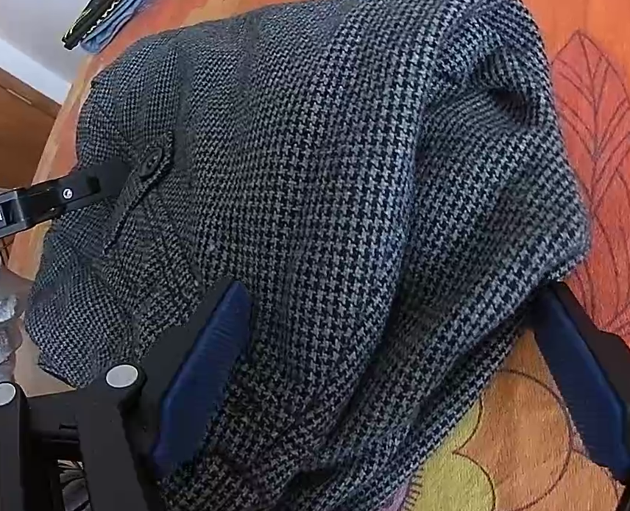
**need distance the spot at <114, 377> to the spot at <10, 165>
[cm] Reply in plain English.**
The Euclidean distance from the spot at <114, 377> to the spot at <10, 165> measures 172.5 cm.

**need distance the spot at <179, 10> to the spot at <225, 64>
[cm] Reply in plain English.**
The Euclidean distance from the spot at <179, 10> to the spot at <225, 64> measures 25.8 cm.

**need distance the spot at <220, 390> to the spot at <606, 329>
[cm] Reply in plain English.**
The Euclidean distance from the spot at <220, 390> to the spot at <606, 329> measures 10.0 cm.

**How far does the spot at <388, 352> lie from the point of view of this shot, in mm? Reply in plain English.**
Looking through the camera, the spot at <388, 352> is about 116 mm away.

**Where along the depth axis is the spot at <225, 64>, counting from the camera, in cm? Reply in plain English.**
Looking through the camera, the spot at <225, 64> is about 16.0 cm away.

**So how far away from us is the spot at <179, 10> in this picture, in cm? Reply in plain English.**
Relative to the camera, the spot at <179, 10> sits at a depth of 35.5 cm.

